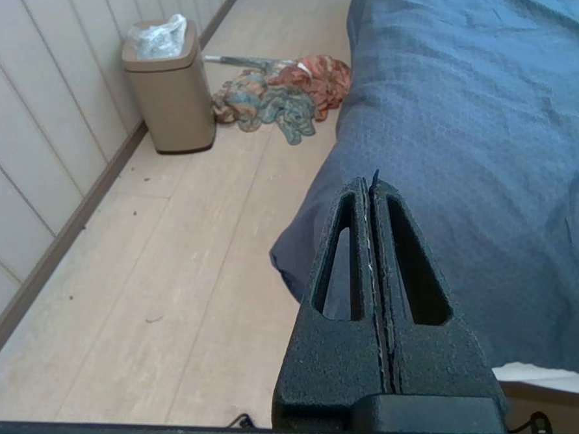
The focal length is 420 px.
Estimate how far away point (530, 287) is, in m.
0.372
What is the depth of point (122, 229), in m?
1.127
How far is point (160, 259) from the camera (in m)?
1.063
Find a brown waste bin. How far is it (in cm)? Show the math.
Pixel: (169, 81)
Endpoints: (137, 98), (206, 83)
Size in pixels = √((206 − 137)² + (98 − 83)²) = 71 px
Actual size ≈ 18.9 cm
Depth = focal length × actual size / size in pixels = 420 × 18.9 / 71 = 111.8 cm
